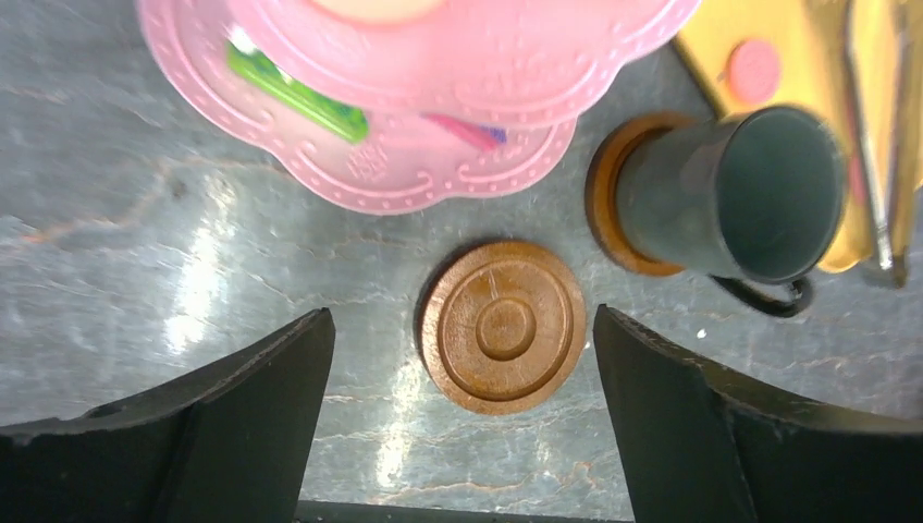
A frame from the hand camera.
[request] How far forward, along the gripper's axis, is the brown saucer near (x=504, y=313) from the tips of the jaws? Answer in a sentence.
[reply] Depth-wise, along the approach, the brown saucer near (x=504, y=313) lies in front of the fingers by 8.1 cm.
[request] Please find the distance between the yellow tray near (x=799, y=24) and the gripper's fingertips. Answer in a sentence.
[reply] Distance from the claw tips to the yellow tray is estimated at 36.7 cm.
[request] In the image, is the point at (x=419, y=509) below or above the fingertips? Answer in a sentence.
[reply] In the image, the point at (x=419, y=509) is below the fingertips.
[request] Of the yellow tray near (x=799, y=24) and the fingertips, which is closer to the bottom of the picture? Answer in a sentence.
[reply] The fingertips are nearer the bottom of the picture than the yellow tray near (x=799, y=24).
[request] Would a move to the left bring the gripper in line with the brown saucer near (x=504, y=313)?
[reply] no
